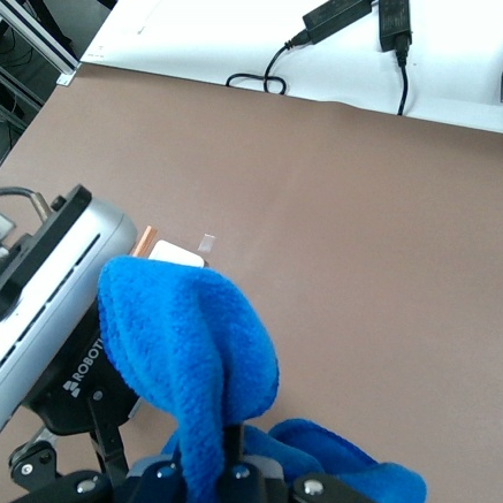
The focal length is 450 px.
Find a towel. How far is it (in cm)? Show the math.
Position in the image: (199, 344)
Opposite edges: (156, 407), (277, 354)
Span in pixels = √((277 - 156)² + (407 - 354)²) = 132 px
Physical span ≈ 3.9 cm
Distance from the camera = focal length × physical span / span in pixels = 450 × 3.9 / 132 = 13.3 cm
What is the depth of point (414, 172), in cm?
59.4
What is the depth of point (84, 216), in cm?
20.7
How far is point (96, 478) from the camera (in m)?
0.12
